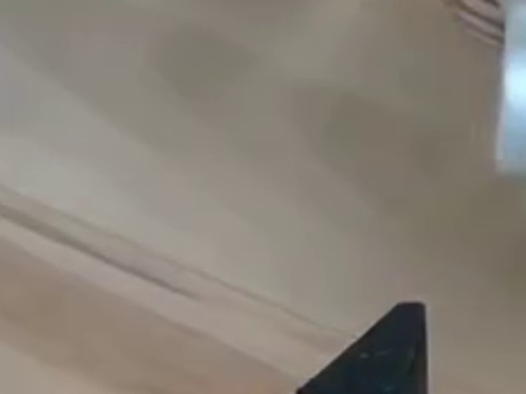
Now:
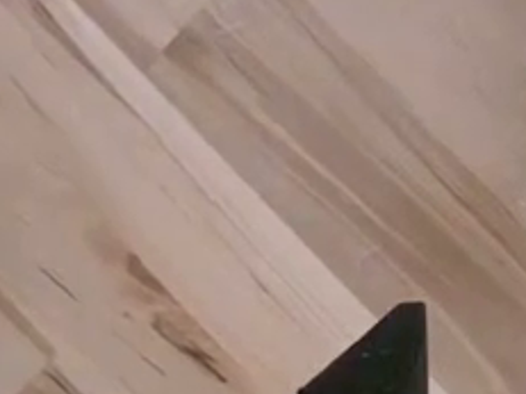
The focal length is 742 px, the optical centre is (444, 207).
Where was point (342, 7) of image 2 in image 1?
out of view
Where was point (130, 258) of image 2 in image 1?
out of view
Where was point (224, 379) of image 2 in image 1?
out of view
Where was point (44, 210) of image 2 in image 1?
out of view
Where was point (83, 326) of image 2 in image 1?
out of view
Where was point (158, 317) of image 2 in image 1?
out of view
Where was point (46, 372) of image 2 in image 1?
out of view
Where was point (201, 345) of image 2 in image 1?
out of view
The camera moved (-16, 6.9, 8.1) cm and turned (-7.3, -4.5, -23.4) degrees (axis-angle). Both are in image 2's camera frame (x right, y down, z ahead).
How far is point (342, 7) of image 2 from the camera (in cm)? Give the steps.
In image 1: out of view, so can't triangulate
Depth ≈ 22.6 cm
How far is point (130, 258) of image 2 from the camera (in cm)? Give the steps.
In image 1: out of view, so can't triangulate
Depth ≈ 24.1 cm
